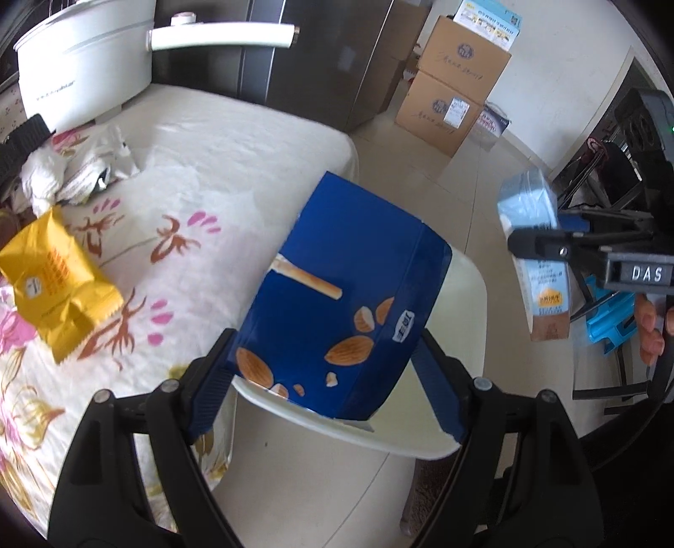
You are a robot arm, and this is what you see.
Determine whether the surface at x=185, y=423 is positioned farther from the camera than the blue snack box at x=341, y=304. no
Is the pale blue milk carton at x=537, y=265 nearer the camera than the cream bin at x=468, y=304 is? yes
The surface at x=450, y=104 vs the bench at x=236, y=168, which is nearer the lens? bench at x=236, y=168
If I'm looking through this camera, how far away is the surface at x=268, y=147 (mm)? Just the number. 212
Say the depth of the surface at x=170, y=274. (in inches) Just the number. 5.0
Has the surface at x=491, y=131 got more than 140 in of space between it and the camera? no
